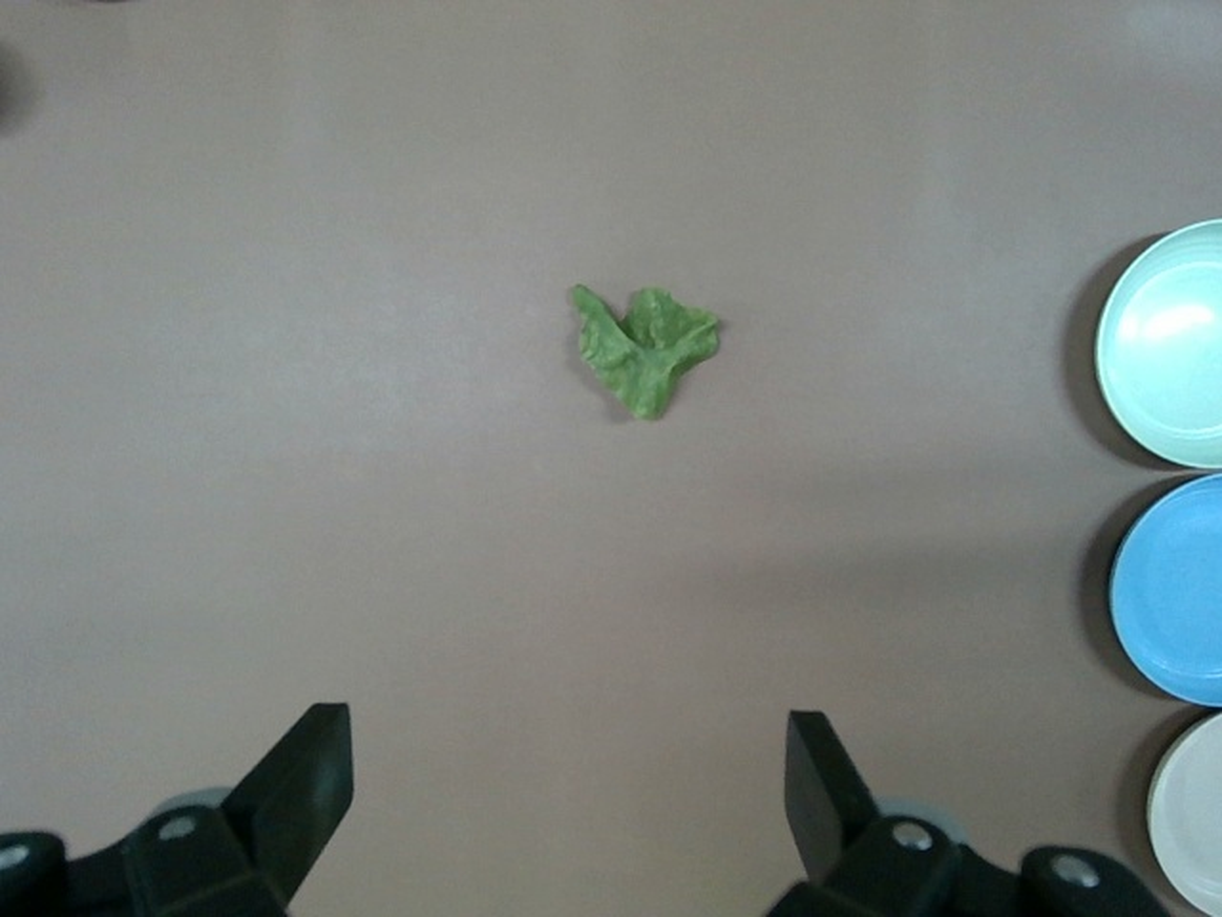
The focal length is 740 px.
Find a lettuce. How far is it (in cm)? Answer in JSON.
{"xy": [646, 348], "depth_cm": 60.2}
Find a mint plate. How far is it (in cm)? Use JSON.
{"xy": [1171, 344], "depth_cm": 60.9}
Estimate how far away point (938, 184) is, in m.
0.61
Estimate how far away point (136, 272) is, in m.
0.62
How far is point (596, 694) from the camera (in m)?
0.64
